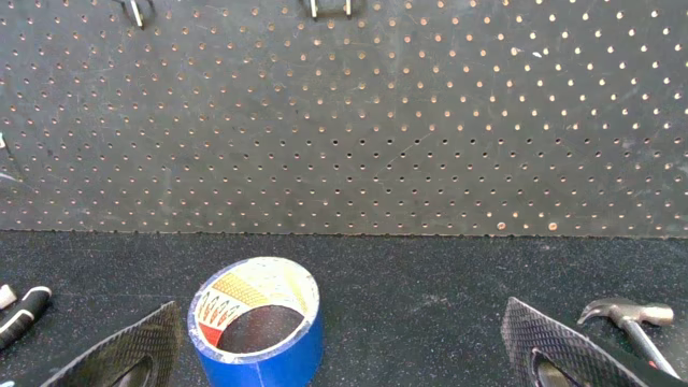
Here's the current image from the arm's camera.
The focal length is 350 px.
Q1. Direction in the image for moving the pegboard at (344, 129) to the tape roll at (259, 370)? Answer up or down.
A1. Down.

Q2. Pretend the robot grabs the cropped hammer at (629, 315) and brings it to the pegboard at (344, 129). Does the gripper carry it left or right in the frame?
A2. Left.

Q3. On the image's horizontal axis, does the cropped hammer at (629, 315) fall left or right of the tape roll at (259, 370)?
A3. Right.

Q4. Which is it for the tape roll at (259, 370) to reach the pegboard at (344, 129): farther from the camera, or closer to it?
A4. Farther.

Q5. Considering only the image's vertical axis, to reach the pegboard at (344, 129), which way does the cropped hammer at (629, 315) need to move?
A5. Up.

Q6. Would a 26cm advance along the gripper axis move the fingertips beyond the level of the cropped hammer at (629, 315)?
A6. Yes.

